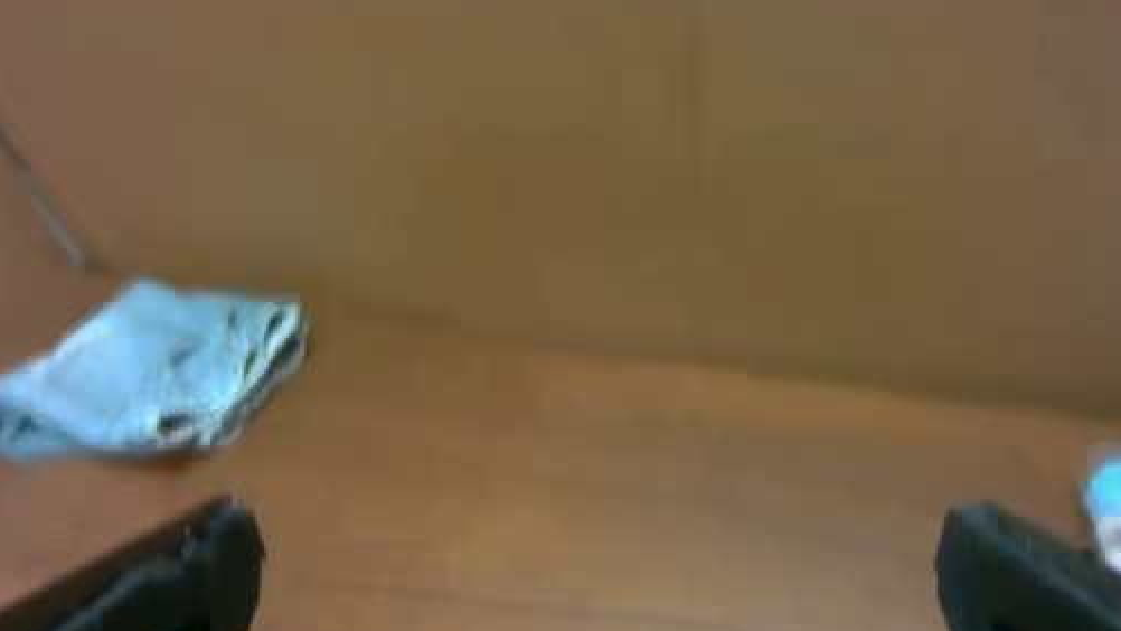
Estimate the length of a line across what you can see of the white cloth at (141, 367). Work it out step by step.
Physical size: about 29.1 cm
Opposite edges: (3, 375), (298, 360)
Size in pixels = sqrt((298 - 3)^2 + (375 - 360)^2) = 295 px
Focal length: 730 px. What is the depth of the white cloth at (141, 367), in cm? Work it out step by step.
Depth = focal length * physical size / size in pixels = 730 * 29.1 / 295 = 72.0 cm
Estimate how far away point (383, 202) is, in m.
0.723
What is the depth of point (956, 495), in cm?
56.4
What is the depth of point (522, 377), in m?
0.728
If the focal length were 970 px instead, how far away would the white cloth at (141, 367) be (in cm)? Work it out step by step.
Depth = focal length * physical size / size in pixels = 970 * 29.1 / 295 = 95.7 cm
